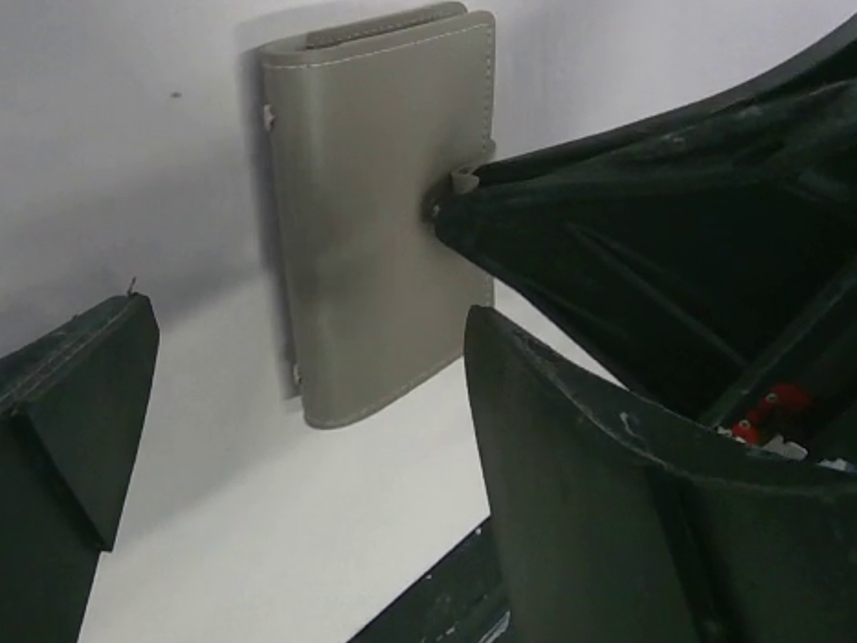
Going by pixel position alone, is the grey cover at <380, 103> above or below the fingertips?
Above
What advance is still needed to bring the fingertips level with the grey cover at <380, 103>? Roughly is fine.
0.06 meters
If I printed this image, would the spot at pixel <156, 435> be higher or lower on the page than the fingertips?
Lower
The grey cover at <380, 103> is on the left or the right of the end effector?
Right
